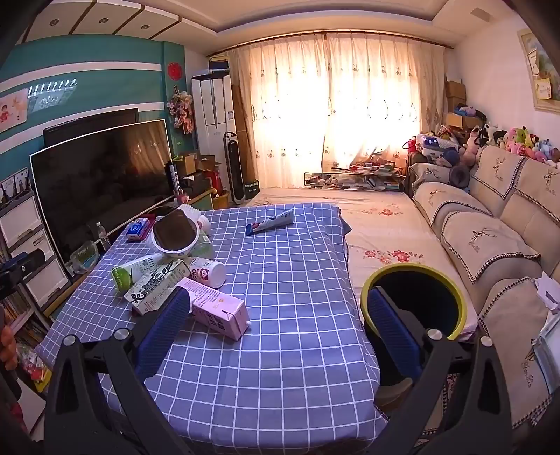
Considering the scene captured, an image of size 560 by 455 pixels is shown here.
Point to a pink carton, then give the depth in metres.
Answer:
(218, 311), 0.256 metres

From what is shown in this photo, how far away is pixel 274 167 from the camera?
300.6cm

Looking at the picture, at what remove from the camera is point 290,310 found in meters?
0.308

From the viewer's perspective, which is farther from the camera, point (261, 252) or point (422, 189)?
point (422, 189)

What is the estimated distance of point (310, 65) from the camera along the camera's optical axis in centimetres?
222.5

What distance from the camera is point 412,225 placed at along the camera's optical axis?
1.550 m

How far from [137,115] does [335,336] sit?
235.4 centimetres

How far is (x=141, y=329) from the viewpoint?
2.65 inches

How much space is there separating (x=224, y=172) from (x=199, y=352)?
2621 millimetres

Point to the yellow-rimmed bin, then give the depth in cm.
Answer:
[413,301], 43.1 cm

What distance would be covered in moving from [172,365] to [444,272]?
138.3 cm

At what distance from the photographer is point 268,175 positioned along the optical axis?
3077mm

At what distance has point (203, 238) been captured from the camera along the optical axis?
42.6 cm

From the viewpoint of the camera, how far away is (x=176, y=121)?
2139 mm

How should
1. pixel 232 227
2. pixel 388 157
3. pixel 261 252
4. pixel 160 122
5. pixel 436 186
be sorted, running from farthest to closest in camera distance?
pixel 388 157
pixel 160 122
pixel 436 186
pixel 232 227
pixel 261 252

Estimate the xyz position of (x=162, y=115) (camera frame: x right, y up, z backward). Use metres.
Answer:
(-1.376, 1.360, -2.044)

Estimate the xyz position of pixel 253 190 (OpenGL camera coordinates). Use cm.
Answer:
(-33.0, 51.5, -287.5)

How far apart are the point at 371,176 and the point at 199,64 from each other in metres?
2.900

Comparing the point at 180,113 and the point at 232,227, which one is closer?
the point at 232,227
